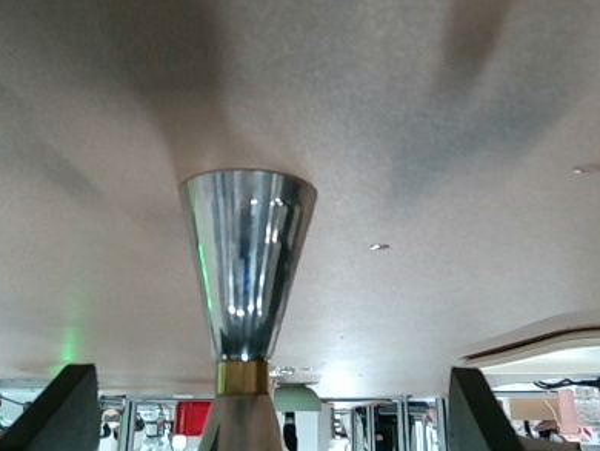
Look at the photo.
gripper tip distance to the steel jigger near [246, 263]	1.5 inches.
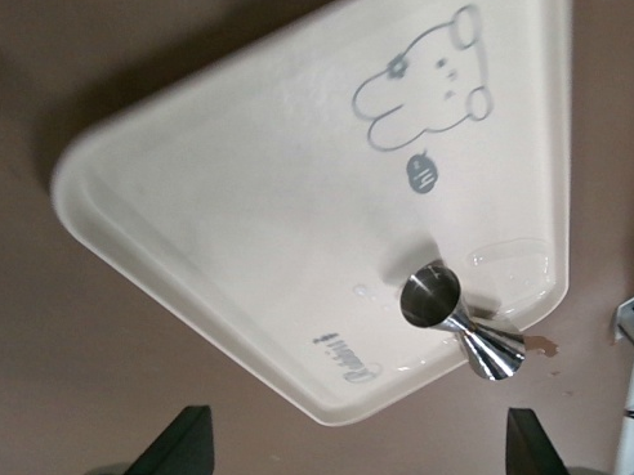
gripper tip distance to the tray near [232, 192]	4.7 inches.
